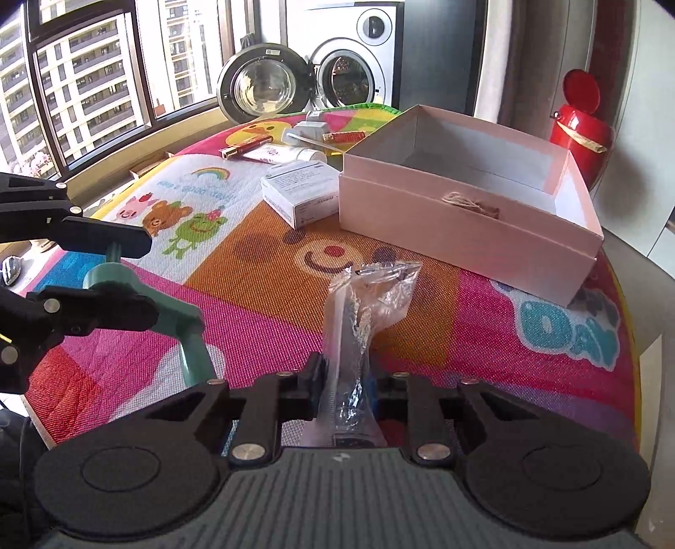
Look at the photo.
Which is at a greater distance from the camera, the spot at pixel (530, 304) or the spot at pixel (249, 49)?
Answer: It's the spot at pixel (249, 49).
Straight-line distance, the spot at pixel (249, 49) to the spot at pixel (237, 213)?
Answer: Best guess: 149.2 cm.
If I'm looking through this camera, how far away is the spot at pixel (564, 257)?
Answer: Roughly 17.7 cm.
I want to know how far the spot at pixel (586, 350) is from the camera.
Answer: The spot at pixel (586, 350) sits about 17.5 cm away.
What distance separates the spot at pixel (609, 339) from the camera?
Answer: It's 18.2 cm away.
